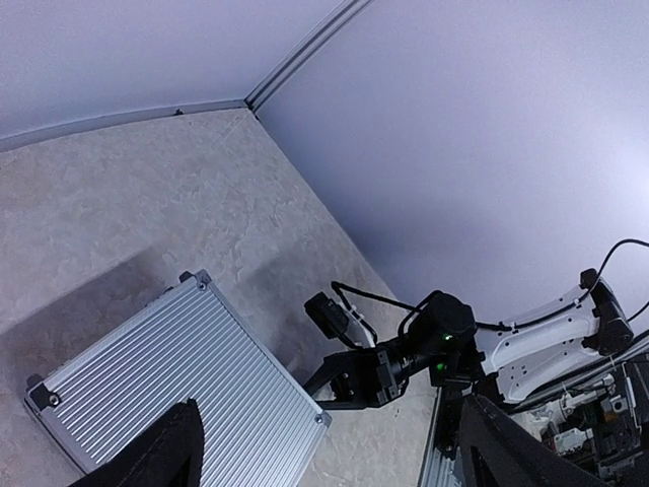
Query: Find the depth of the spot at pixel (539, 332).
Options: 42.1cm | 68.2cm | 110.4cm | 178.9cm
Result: 42.1cm
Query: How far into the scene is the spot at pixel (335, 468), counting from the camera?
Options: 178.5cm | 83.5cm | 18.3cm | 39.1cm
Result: 39.1cm
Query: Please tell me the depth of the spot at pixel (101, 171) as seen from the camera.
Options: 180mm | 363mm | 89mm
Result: 363mm
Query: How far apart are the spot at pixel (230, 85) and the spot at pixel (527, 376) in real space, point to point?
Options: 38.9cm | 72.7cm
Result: 72.7cm
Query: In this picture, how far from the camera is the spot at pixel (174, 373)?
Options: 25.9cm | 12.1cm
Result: 25.9cm
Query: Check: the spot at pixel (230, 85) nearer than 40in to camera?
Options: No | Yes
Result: Yes
